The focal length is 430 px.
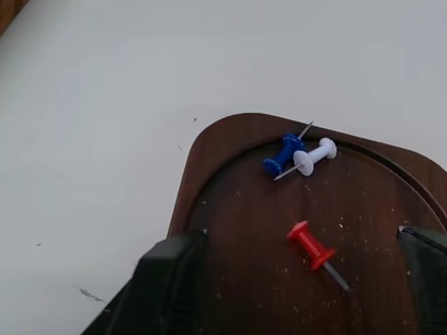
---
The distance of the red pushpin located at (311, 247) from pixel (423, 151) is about 7.3cm.
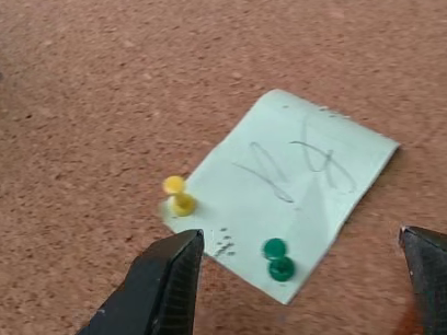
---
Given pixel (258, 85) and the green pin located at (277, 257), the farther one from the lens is pixel (258, 85).
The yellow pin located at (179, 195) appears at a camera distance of 13.2cm.
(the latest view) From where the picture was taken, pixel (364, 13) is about 20.3cm away.
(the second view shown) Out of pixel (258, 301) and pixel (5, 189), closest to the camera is pixel (258, 301).
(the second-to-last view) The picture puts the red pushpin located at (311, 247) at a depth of 12.6cm.
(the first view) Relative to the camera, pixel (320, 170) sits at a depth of 14.2cm.
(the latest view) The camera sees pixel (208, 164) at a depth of 14.7cm.
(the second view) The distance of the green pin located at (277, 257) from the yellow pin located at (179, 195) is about 3.6cm.
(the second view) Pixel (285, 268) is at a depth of 11.7cm.
